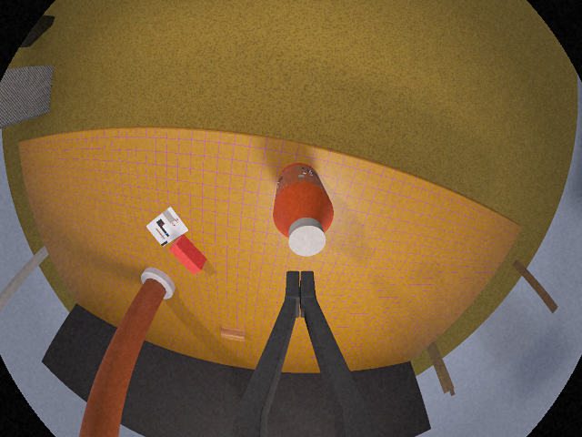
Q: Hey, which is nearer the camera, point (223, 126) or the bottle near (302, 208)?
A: The bottle near (302, 208).
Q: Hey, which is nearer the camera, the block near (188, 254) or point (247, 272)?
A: The block near (188, 254).
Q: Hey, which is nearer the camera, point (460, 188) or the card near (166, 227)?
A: The card near (166, 227).
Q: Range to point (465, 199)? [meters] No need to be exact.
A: Approx. 0.30 m.
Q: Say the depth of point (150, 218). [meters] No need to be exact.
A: Approx. 0.31 m.
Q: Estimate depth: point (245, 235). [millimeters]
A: Approx. 330 mm.
